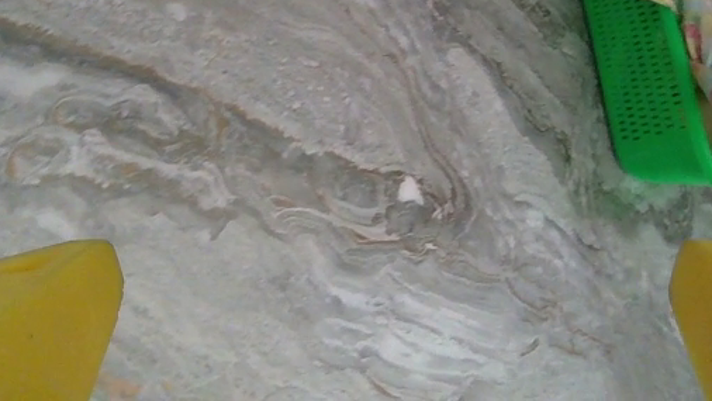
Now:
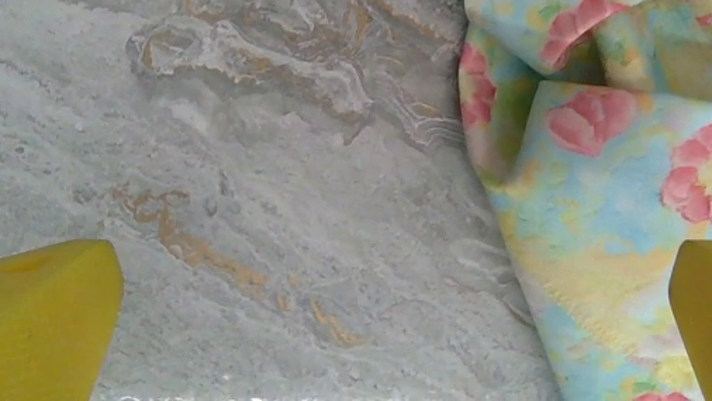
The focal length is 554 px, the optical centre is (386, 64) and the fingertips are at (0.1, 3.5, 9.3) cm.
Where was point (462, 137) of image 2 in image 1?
[315, 223]
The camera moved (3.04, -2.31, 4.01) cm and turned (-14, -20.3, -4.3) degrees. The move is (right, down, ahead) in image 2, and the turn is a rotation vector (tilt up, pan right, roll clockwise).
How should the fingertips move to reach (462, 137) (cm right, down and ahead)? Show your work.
In image 1: (315, 223)
Lens distortion: small
Without the rotation = (315, 223) rotated by (14, 20.3, 4.3) degrees = (507, 85)
Parallax in y = 85 - 137 = -52 px
Pixels from centre = 85 - 64 = 21 px
Depth = (focal length * move down - pixels from centre * move ahead) / parallax = (554 * (-2.31) - 21 * 4.01) / (-52) = (-1279.74 - 84.21) / (-52) = -1363.95 / (-52) = 26.2 cm
Right of the camera = (x - centre x) * depth / focal length = (462 - 386) * 26.2 / 554 = 3.6 cm
Down from the camera = (y - centre y) * depth / focal length = (137 - 64) * 26.2 / 554 = 3.5 cm
From the fingertips = (right, down, depth) - fingertips = (3.6, 3.5, 26.2) - (0.1, 3.5, 9.3) = (3.5, 0.0, 16.9) cm
Between the fingers? no
